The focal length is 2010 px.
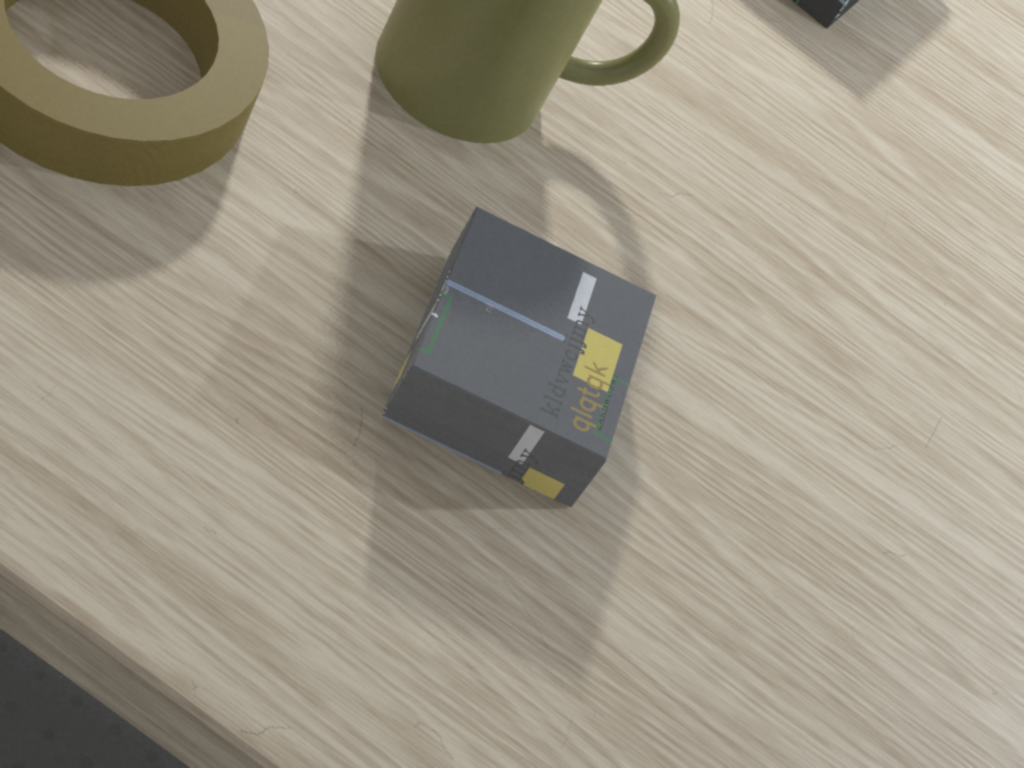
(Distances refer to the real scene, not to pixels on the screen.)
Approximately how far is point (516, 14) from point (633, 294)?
4.31 inches

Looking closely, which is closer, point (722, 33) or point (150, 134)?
point (150, 134)

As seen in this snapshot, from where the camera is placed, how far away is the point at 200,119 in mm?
693

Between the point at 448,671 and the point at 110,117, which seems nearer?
the point at 448,671

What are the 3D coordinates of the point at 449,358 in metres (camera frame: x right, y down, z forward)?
(-0.021, -0.008, 0.663)

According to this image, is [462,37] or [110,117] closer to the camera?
[110,117]

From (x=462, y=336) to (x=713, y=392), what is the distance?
0.119 meters

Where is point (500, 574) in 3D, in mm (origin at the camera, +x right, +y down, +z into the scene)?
(-4, 63, 659)

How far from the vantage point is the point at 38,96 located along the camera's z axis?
671mm

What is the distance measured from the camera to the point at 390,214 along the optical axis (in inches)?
28.93

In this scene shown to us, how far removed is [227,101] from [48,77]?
6.2cm

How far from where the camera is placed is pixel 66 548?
0.604 m

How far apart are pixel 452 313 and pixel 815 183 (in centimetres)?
22.7

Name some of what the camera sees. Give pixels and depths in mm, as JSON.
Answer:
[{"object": "box", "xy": [522, 358], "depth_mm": 676}]

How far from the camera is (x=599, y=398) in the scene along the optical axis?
678mm

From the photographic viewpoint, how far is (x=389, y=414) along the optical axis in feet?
2.216

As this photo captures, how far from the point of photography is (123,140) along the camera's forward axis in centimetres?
67.5

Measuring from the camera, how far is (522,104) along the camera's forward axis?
2.506ft
